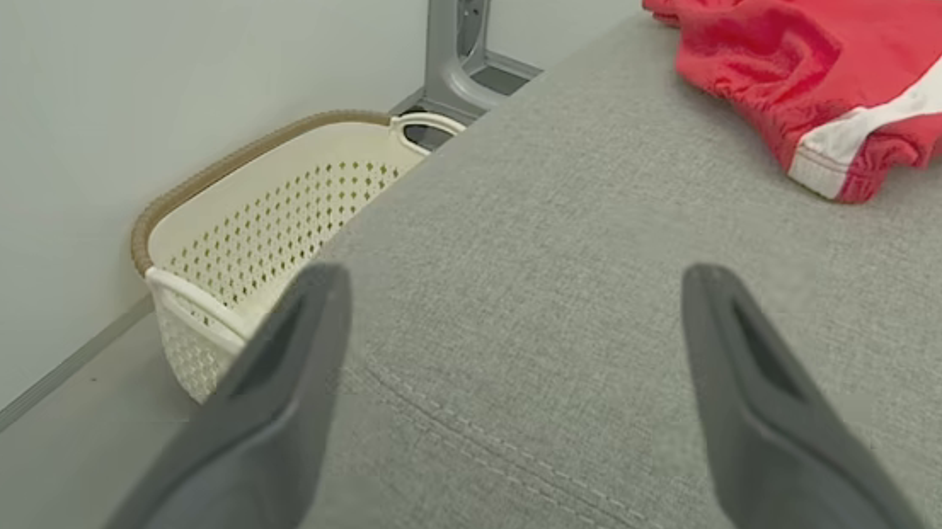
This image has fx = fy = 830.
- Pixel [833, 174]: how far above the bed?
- Its height is 1.5 centimeters.
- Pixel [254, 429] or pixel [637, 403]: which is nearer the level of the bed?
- Pixel [637, 403] is lower.
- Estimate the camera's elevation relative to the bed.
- The camera is at 21.4 centimeters.
